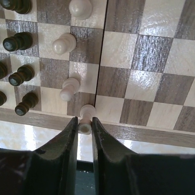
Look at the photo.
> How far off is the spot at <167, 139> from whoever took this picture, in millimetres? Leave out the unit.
185
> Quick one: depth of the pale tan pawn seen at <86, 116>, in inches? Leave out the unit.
6.1
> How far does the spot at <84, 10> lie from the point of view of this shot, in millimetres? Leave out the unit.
111
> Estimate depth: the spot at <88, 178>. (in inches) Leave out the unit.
10.1
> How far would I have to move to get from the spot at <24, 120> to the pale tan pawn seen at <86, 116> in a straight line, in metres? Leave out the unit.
0.084
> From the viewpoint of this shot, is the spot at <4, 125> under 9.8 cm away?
Nope
